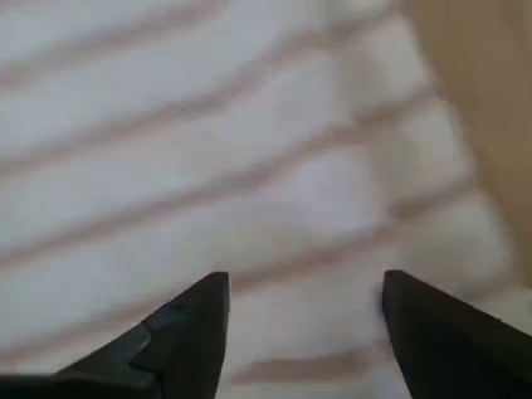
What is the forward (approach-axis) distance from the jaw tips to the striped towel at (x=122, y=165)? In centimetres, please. 5.0 cm
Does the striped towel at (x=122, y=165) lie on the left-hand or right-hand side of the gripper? left
